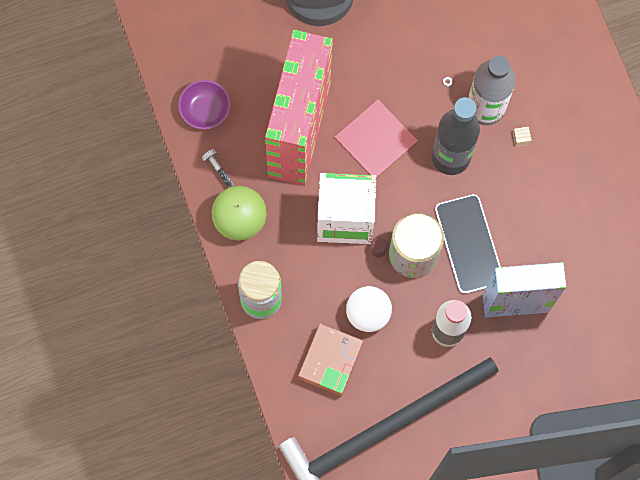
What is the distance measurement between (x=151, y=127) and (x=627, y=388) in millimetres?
1143

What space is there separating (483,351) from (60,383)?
0.934m

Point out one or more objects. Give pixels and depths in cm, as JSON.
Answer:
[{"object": "bottle", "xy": [451, 323], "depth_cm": 240.5}, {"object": "cylinder", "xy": [378, 247], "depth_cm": 252.5}]

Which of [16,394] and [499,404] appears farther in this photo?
[16,394]

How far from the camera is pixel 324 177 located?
2.446 meters

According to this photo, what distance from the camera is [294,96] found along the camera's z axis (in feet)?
7.874

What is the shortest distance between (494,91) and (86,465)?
1099 millimetres

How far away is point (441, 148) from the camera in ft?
8.165

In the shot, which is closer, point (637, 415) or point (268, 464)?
point (637, 415)

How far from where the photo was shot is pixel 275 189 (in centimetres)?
257.7

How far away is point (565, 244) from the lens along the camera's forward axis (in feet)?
8.400

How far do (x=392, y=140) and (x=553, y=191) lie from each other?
0.839ft

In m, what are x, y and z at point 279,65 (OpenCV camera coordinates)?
(-0.062, -0.269, 2.625)

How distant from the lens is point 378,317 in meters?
2.470

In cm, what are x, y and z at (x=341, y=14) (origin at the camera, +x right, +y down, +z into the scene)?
(3.3, -34.7, 262.2)

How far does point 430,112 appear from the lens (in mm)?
2609

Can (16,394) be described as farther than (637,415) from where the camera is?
Yes

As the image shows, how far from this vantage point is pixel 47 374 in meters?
3.115
